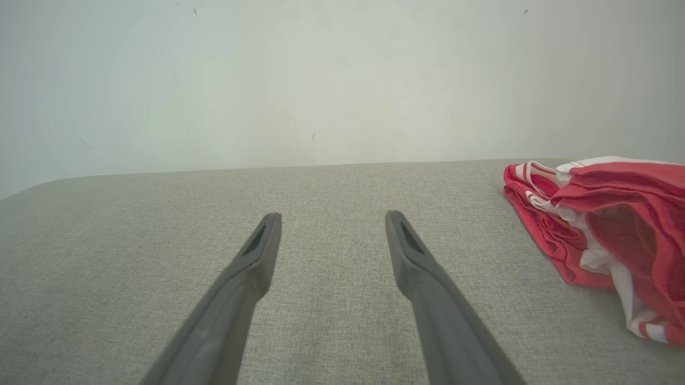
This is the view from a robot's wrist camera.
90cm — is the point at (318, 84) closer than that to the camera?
yes
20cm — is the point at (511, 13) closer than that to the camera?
no
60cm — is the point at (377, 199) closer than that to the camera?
yes
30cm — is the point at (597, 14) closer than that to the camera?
no
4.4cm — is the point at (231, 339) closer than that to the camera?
no
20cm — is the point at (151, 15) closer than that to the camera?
no
